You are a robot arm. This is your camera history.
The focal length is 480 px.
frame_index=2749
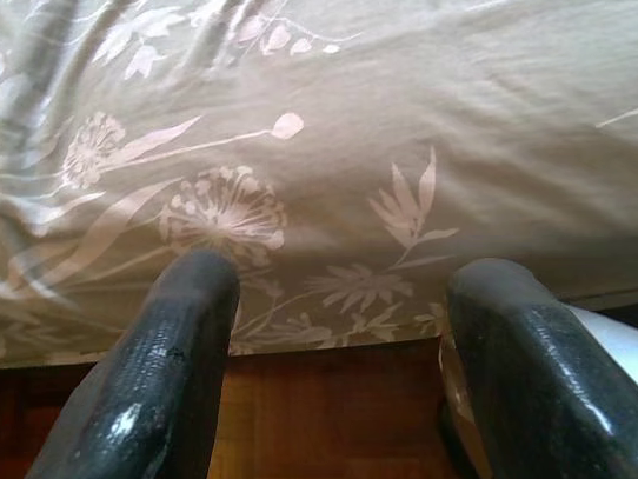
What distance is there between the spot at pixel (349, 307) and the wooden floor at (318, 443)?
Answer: About 34.1 centimeters
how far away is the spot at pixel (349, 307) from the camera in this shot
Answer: About 40.7 centimeters
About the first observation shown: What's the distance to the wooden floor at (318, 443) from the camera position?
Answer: About 66.0 centimeters
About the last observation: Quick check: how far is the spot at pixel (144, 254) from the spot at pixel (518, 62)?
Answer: About 27.9 centimeters
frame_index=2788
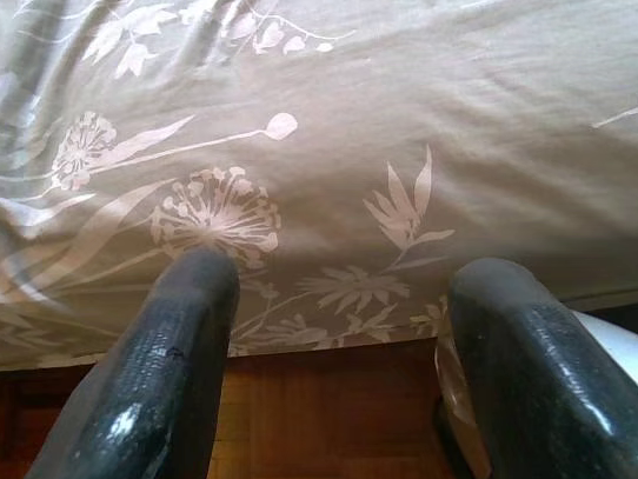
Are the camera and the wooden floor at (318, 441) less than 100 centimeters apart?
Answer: Yes
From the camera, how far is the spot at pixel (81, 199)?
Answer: About 32.6 centimeters
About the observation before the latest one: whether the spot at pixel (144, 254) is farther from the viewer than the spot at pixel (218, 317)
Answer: Yes
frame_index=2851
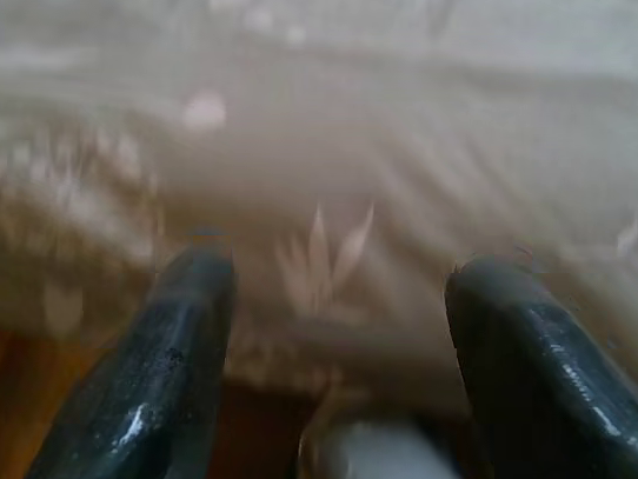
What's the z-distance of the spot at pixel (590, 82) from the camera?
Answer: About 25.5 centimeters
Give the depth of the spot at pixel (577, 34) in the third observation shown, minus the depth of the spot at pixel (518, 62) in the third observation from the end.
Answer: -4.0 centimeters
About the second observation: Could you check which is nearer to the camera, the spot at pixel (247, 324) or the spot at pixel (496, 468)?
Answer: The spot at pixel (496, 468)
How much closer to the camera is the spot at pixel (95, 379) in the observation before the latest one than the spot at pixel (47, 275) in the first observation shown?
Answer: 28.1 centimeters
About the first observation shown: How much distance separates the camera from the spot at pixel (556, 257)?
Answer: About 31.9 centimeters
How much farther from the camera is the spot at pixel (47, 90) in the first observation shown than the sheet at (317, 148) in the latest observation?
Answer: 13.4 centimeters
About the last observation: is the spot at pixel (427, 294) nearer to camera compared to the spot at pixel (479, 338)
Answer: No
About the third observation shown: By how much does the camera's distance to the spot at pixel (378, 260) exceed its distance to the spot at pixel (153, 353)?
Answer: About 16.9 centimeters
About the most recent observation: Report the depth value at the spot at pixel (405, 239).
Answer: About 22.9 centimeters
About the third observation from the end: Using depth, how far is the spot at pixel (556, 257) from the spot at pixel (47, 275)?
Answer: About 35.7 centimeters
